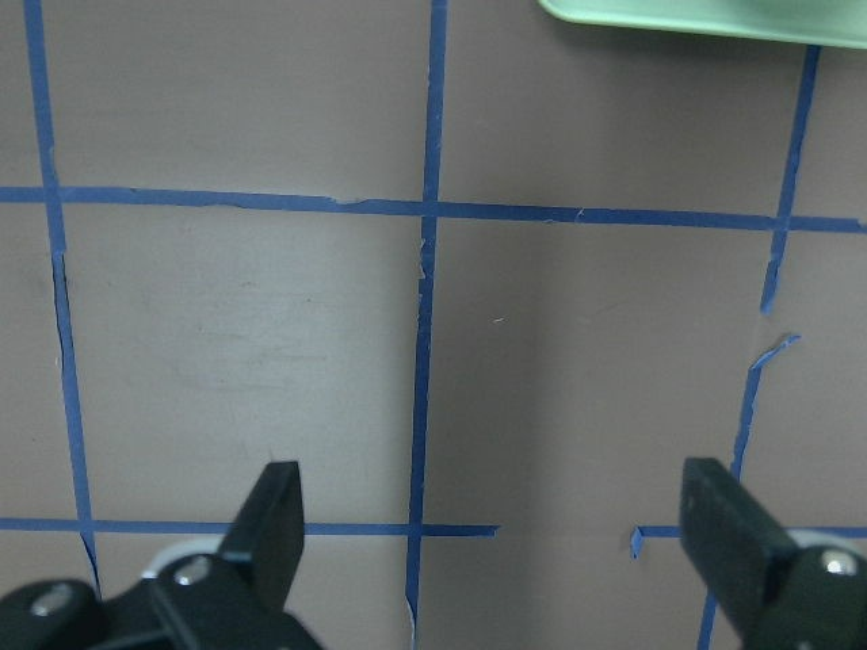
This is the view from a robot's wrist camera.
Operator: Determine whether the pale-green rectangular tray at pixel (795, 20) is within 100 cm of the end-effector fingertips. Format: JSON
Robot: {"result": true}
